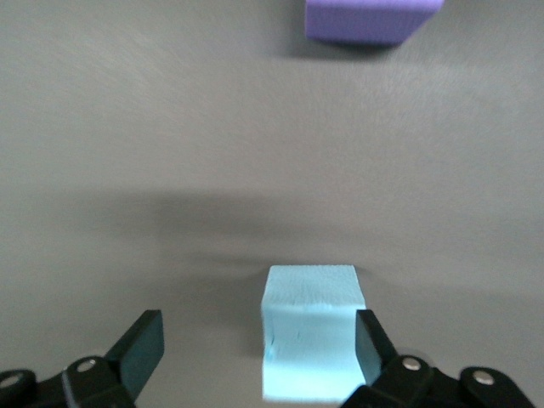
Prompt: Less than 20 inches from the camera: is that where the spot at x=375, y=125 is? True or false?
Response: True.

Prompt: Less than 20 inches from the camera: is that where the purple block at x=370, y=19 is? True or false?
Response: True.

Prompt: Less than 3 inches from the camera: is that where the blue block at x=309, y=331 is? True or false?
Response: False.

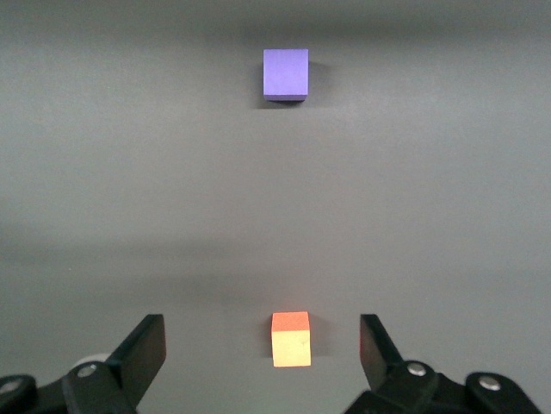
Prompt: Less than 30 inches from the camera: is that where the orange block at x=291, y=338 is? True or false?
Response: True.

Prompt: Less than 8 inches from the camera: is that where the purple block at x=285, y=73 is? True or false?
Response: False.

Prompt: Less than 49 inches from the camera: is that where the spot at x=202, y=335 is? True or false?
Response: True.

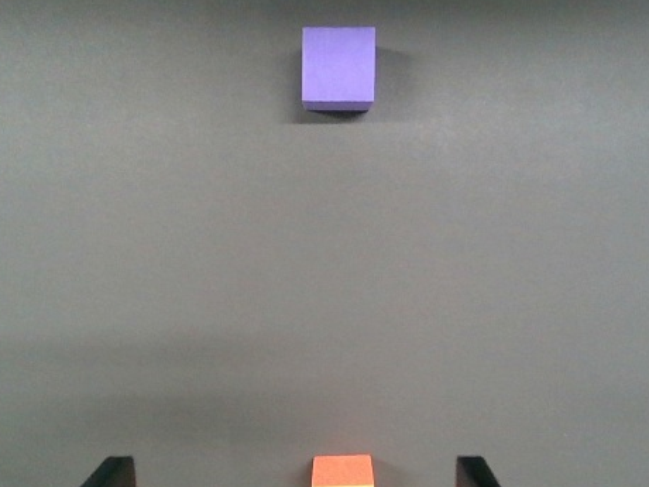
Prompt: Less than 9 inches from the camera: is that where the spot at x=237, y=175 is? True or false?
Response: False.

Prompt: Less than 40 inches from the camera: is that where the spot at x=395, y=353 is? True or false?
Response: True.

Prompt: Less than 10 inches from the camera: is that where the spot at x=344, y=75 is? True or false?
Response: False.

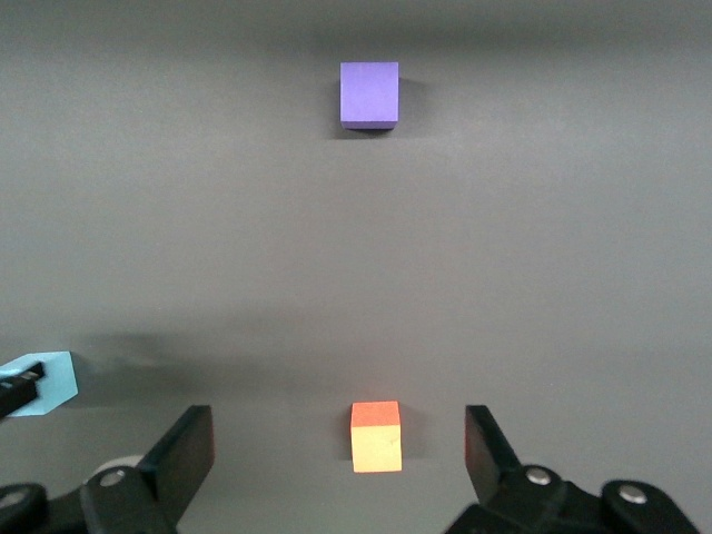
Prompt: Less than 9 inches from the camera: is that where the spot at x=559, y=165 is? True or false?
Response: False.

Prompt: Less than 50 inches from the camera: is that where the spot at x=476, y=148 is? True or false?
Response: True.

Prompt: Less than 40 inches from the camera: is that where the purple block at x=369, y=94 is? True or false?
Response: True.

